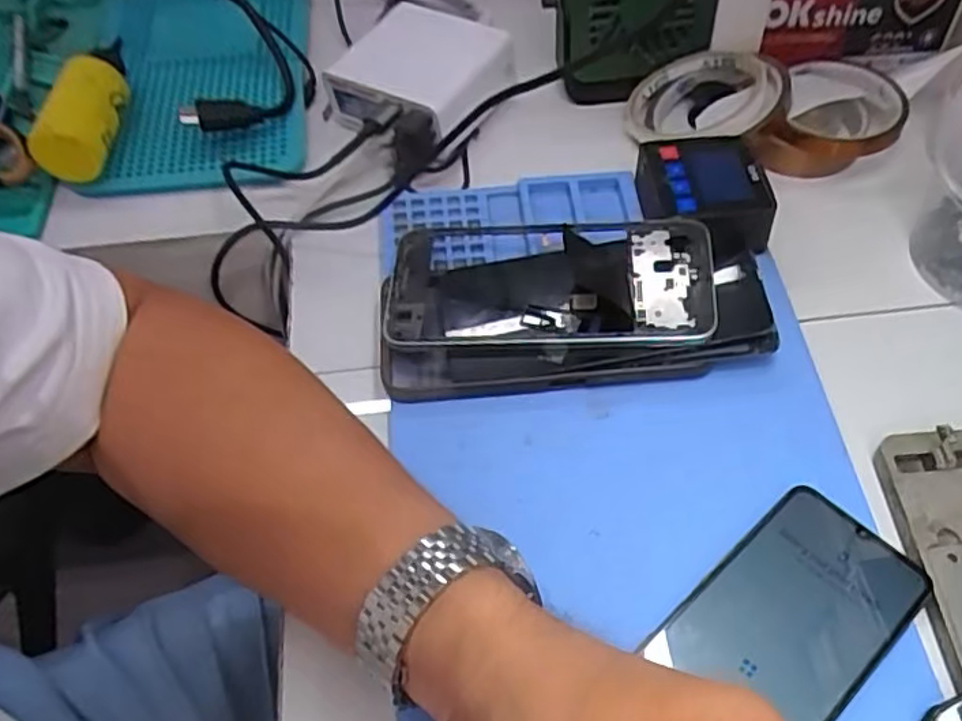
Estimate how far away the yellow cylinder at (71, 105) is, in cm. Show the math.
Edge pixels: (116, 41), (54, 179)
Actual span ≈ 9.3 cm
Span in pixels = √((116 - 54)² + (179 - 41)²) = 151 px
Focal length ≈ 760 px
Depth = focal length · actual span / span in pixels = 760 · 9.3 / 151 = 46.8 cm
